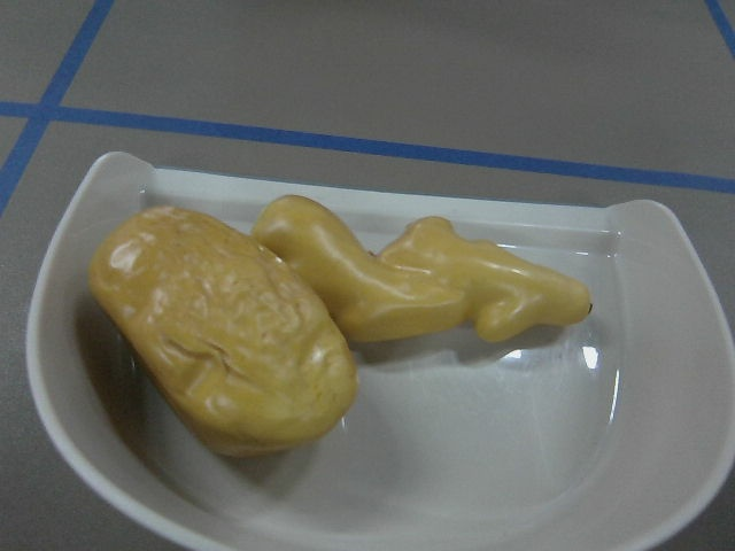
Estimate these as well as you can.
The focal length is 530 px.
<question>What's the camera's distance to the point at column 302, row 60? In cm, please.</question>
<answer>29.7 cm</answer>
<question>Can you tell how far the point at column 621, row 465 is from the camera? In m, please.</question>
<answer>0.191 m</answer>
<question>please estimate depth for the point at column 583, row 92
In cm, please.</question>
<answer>30.6 cm</answer>
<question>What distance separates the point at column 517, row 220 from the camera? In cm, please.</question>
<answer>24.9 cm</answer>
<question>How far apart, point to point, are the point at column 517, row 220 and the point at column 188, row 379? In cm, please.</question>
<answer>16.6 cm</answer>
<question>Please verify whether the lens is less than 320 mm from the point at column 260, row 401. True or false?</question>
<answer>true</answer>
